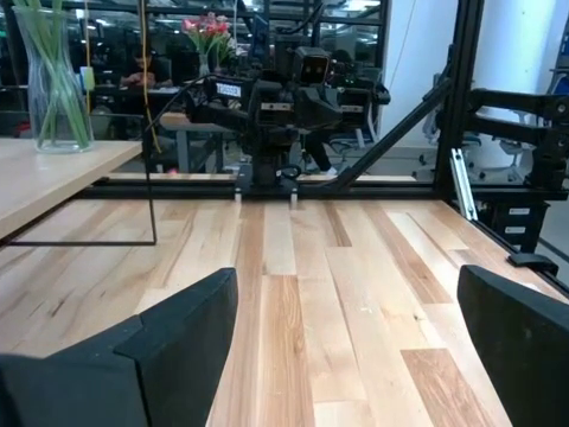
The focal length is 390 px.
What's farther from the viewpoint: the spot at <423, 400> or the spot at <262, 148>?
the spot at <262, 148>

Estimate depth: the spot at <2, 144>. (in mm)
roughly 494 mm

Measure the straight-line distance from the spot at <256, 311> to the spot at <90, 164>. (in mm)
roughly 231 mm

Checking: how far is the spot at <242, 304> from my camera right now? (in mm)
roughly 439 mm

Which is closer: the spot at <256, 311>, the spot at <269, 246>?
the spot at <256, 311>

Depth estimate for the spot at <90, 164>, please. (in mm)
roughly 411 mm

